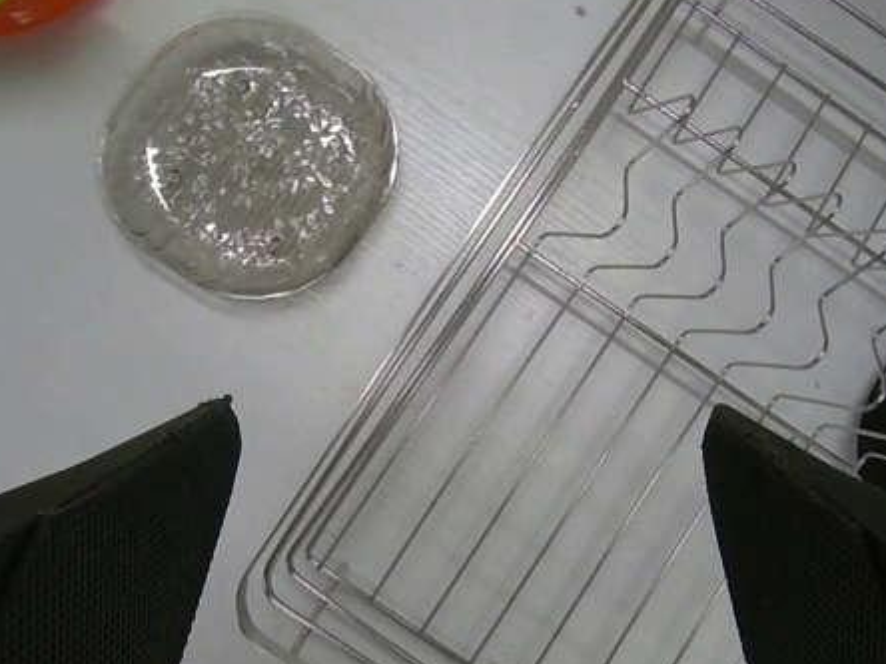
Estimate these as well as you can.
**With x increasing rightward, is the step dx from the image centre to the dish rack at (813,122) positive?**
yes

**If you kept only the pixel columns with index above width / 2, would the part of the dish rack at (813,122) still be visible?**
yes

